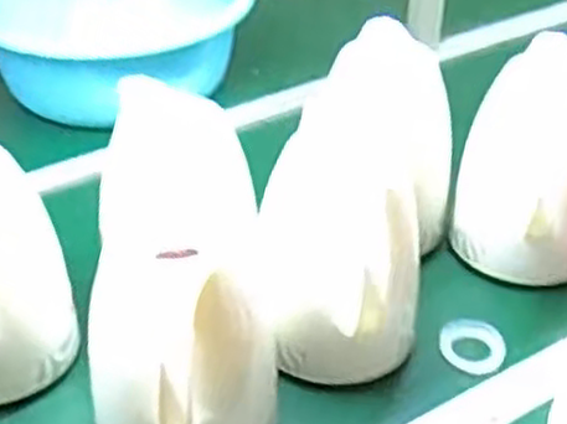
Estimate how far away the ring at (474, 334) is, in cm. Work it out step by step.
Edges: (438, 347), (506, 347)
Real size ~ 6.6 cm
Size in pixels = 506 - 438 = 68 px
Focal length ~ 900 px
Depth = focal length * real size / size in pixels = 900 * 6.6 / 68 = 87.4 cm
